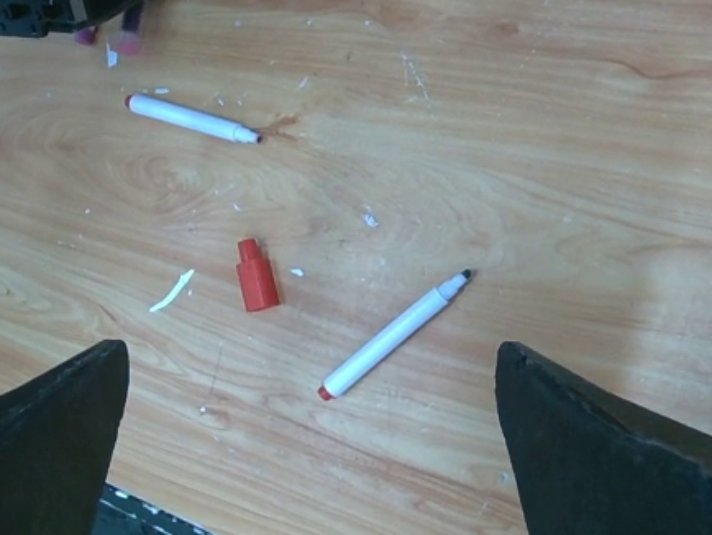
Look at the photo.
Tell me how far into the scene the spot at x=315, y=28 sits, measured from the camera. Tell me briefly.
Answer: Close to 30.4 centimetres.
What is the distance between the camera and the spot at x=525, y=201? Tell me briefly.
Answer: Close to 26.8 centimetres.
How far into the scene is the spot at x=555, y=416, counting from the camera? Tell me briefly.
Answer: Around 11.5 centimetres.
